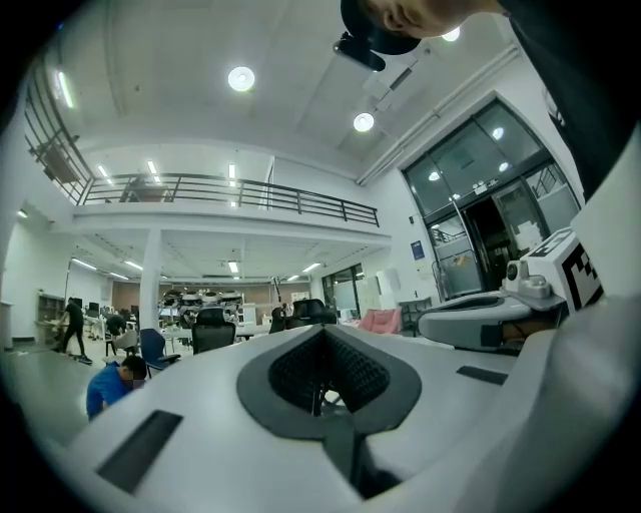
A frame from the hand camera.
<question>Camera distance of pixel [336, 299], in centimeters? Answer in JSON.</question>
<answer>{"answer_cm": 679.4}</answer>
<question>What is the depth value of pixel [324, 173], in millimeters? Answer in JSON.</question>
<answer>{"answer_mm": 4487}</answer>
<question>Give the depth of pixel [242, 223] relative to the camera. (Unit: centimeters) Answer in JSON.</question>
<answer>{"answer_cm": 258.4}</answer>
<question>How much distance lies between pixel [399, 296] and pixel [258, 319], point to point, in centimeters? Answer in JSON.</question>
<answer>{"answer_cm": 665.5}</answer>
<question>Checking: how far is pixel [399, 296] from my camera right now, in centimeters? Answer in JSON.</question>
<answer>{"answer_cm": 392.8}</answer>
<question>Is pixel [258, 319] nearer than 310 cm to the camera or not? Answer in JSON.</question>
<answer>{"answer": false}</answer>
